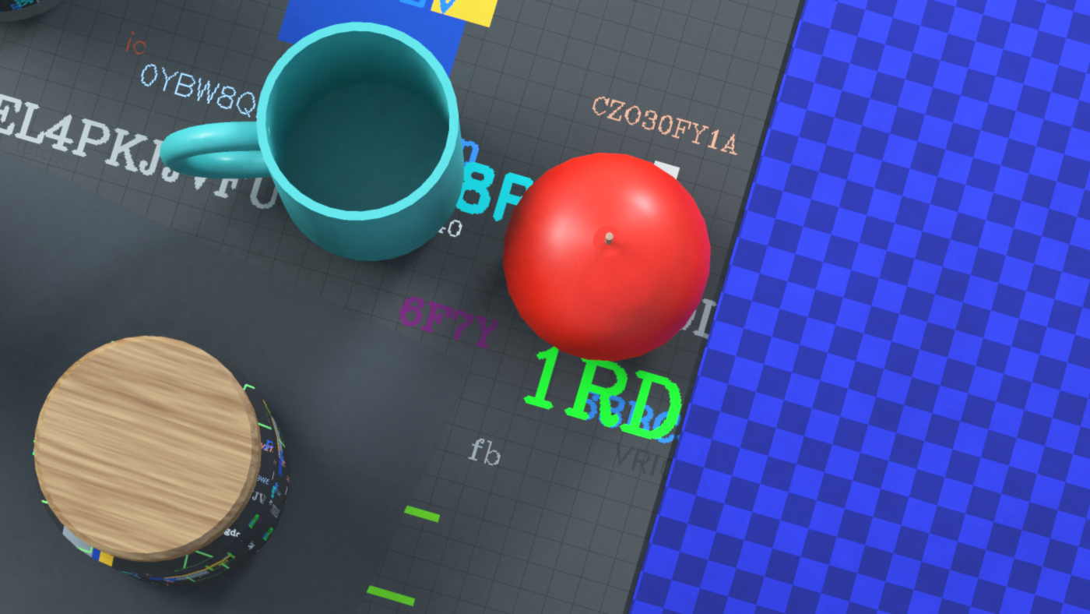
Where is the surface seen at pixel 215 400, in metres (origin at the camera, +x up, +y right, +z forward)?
(-0.031, -0.107, 1.046)

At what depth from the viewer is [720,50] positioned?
1.168 metres

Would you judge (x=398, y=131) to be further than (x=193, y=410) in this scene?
Yes

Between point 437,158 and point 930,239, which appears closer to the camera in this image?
point 437,158

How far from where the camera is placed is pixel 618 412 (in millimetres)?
1148

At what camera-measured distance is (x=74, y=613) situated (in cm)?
113.7

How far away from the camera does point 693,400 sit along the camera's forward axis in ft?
6.806

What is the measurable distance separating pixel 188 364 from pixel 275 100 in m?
0.103

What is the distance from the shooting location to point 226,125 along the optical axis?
108.7cm

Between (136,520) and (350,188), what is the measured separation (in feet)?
0.565

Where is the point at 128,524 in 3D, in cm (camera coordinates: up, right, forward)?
(-7.0, -13.5, 104.0)

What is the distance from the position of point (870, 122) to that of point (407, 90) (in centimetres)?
97.7

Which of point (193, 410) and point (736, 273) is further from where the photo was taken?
point (736, 273)

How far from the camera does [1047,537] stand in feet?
6.766

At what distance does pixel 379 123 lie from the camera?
115.9 centimetres

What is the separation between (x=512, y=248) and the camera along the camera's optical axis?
3.634 ft

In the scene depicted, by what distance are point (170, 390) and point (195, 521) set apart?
0.043 meters
